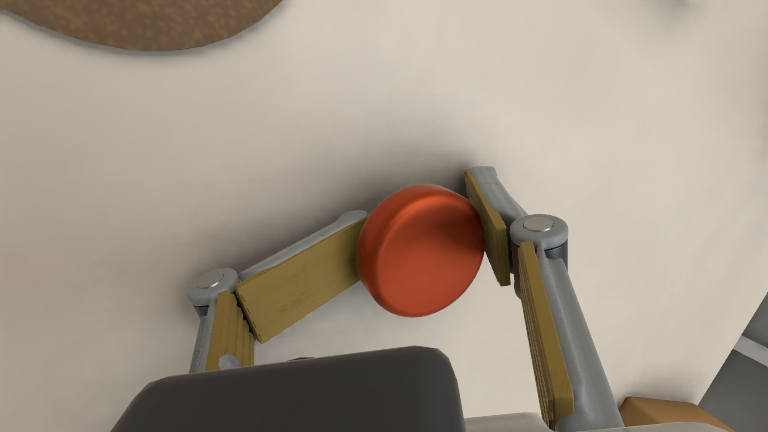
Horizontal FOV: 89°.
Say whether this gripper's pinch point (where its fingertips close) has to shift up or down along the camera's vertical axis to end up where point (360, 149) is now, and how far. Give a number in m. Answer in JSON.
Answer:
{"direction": "up", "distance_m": 0.029}

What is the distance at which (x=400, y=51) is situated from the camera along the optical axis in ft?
0.498

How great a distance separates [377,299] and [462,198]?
48mm

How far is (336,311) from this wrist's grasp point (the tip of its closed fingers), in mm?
49

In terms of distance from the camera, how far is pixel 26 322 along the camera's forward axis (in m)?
0.128

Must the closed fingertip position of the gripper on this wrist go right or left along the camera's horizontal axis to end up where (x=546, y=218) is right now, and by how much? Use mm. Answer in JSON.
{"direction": "right", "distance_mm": 45}

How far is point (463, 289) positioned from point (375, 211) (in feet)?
0.162

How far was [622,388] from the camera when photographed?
32.0cm

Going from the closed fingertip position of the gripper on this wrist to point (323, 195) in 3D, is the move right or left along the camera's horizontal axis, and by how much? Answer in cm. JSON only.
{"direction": "left", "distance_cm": 3.0}

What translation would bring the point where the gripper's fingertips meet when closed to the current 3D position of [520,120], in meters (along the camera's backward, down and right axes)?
(-0.014, -0.048, 0.059)

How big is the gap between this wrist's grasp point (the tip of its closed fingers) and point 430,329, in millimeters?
69

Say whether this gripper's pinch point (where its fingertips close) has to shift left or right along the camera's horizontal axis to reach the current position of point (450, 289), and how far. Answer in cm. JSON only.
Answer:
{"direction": "right", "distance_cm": 2.1}

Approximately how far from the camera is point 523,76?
0.589 ft

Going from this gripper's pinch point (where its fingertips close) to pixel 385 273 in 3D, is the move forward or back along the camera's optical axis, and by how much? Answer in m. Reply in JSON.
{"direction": "back", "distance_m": 0.034}

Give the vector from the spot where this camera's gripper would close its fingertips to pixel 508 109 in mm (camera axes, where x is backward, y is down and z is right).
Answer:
(-9, -52, 52)

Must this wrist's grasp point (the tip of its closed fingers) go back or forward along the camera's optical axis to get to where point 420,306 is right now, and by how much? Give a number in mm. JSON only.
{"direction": "back", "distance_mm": 22}

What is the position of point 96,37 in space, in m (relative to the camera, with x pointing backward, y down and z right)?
(-0.110, -0.050, -0.080)

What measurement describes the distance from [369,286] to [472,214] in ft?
0.153

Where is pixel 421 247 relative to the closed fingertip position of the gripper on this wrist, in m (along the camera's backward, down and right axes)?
(0.031, 0.009, 0.008)

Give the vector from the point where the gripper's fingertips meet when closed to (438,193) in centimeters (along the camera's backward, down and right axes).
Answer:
(3.3, -1.0, 1.4)
